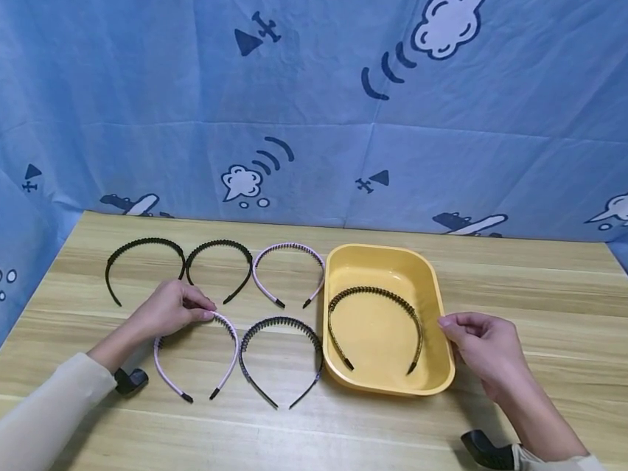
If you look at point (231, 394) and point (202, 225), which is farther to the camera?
point (202, 225)

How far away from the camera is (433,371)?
0.524m

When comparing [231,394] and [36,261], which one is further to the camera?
[36,261]

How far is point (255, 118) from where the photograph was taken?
52.2 centimetres

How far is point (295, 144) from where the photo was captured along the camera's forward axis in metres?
0.557

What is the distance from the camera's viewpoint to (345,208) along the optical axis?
65.8cm

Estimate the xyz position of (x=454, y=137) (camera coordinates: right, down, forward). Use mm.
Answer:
(200, -157, 557)

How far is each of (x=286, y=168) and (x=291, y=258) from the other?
176mm

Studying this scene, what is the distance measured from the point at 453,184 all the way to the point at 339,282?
0.843 feet

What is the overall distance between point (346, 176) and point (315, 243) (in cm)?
14.8

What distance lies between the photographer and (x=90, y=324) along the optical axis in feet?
1.701

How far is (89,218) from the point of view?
661mm

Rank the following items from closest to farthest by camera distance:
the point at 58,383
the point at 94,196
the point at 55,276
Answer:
1. the point at 58,383
2. the point at 55,276
3. the point at 94,196

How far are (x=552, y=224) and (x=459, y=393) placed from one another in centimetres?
38.5

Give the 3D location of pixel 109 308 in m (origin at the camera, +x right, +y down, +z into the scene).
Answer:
(-0.337, 0.135, 0.537)

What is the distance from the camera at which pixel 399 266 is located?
0.601m

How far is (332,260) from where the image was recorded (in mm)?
587

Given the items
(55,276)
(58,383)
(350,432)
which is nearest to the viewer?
(58,383)

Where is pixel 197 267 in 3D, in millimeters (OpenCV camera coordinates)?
(-208, 64, 609)

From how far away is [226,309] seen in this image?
0.552m

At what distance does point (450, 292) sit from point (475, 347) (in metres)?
0.190

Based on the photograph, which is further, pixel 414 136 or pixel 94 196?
pixel 94 196

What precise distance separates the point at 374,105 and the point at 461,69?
108 millimetres
